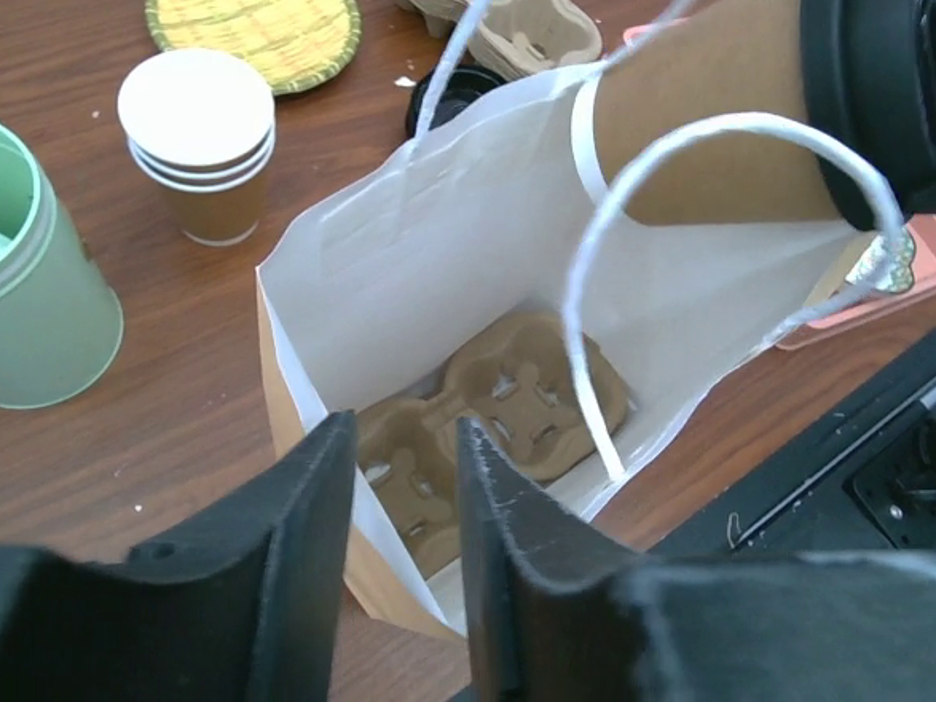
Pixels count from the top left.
Which side of the black lid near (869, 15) is its far side from the gripper, left or right, as the camera sees it? -> right
Hit the black lid from its left side, as seen in the image: would it move toward the picture's middle? -> no
Suppose a haze effect is added that grows stronger toward the bottom of the picture; which of the black lid or the pale green cup looks hazier? -> the pale green cup
Would the black lid take up less of the picture if it were relocated to the pale green cup's position? -> yes
When painting this scene from back to front, would the pale green cup be painted after the black lid? -> no
Judged from the camera's view, is the sentence 'the pale green cup is not on the gripper's right' false or true? -> true
